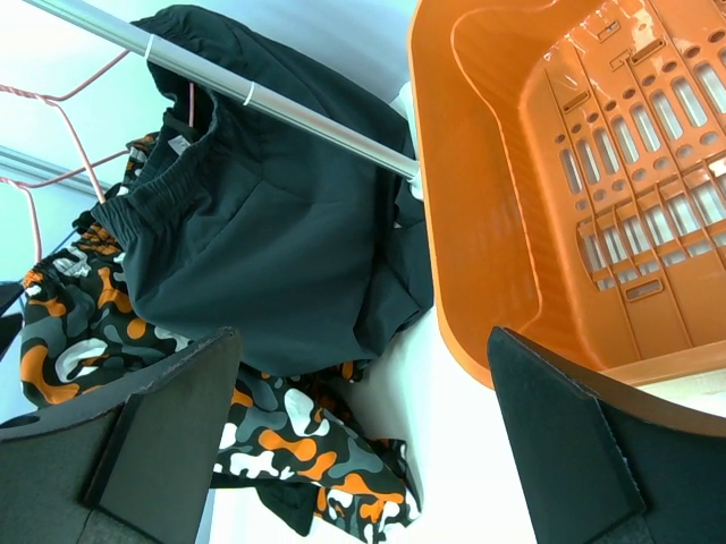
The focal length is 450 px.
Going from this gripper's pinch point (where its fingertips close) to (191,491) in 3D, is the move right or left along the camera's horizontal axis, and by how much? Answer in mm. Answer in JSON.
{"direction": "left", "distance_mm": 42}

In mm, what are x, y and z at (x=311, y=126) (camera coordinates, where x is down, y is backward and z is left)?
(-156, -458, 58)

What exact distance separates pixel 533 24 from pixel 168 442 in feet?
1.567

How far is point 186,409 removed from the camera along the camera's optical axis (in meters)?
0.107

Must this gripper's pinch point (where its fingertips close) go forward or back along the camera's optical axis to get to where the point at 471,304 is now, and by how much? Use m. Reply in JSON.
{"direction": "forward", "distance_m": 0.134}

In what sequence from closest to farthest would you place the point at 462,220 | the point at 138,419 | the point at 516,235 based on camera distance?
the point at 138,419 < the point at 462,220 < the point at 516,235

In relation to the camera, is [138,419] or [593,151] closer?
[138,419]

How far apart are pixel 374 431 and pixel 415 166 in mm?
318

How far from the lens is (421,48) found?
0.382 meters

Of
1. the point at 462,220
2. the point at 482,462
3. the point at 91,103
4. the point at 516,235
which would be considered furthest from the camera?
the point at 91,103

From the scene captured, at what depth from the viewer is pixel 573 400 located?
9.0 cm

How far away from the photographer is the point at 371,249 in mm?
525

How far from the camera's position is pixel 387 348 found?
54.7 cm

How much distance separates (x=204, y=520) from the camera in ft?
2.796

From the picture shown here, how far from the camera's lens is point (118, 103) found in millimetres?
748

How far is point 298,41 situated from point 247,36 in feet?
0.568

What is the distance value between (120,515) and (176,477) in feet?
0.075

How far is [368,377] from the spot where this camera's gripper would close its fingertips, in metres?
0.426

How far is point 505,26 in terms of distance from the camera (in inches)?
16.54

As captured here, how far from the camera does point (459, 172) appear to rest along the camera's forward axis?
1.115ft

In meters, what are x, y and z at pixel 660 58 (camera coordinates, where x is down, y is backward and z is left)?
(-0.176, -0.354, -0.236)

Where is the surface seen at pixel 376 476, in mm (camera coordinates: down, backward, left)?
(192, -426, -8)

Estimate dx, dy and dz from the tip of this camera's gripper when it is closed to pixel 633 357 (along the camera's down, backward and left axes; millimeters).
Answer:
(37, -160, -189)

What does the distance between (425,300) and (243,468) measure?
25.7cm

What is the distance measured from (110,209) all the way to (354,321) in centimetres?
25.0

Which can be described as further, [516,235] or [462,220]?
[516,235]

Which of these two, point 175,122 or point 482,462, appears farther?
point 175,122
